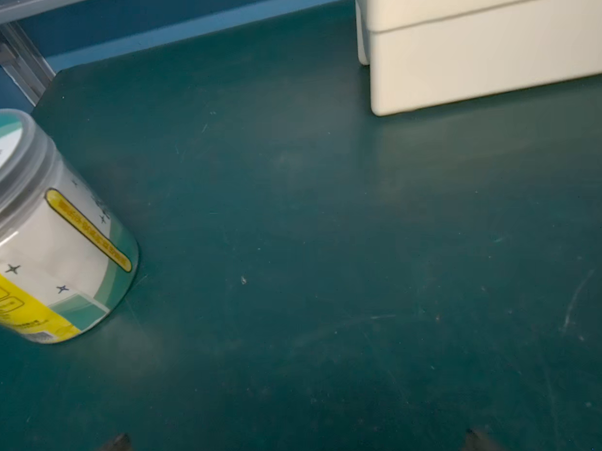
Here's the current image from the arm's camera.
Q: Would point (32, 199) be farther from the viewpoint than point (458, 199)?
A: no
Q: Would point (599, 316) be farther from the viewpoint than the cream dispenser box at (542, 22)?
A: no
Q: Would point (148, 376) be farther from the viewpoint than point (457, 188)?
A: no
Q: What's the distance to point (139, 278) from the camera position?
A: about 19 cm
